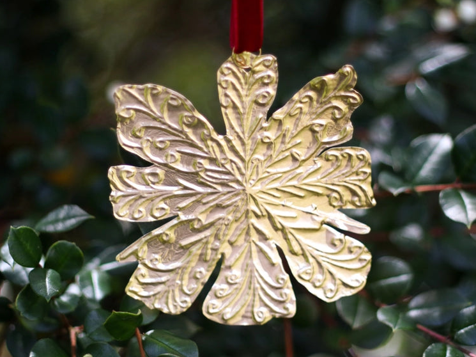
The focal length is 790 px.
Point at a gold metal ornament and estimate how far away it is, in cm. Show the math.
Position in the image: (243, 194)
Opposite edges: (118, 217), (369, 158)
Apparent span = √((369 - 118)² + (217 - 158)²) = 258 px
True span ≈ 7.7 cm
Depth = focal length · true span / apparent span = 790 · 7.7 / 258 = 23.6 cm
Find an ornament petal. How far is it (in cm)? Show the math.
Position in the image: (160, 193)
Opposite edges: (111, 190), (235, 198)
Apparent span = √((235 - 111)² + (198 - 190)²) = 124 px
True span ≈ 3.6 cm
Depth = focal length · true span / apparent span = 790 · 3.6 / 124 = 22.9 cm
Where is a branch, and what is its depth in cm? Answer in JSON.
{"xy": [435, 188], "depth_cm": 25.1}
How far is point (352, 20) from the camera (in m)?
0.33
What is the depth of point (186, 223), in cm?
23.4
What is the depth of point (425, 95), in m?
0.30
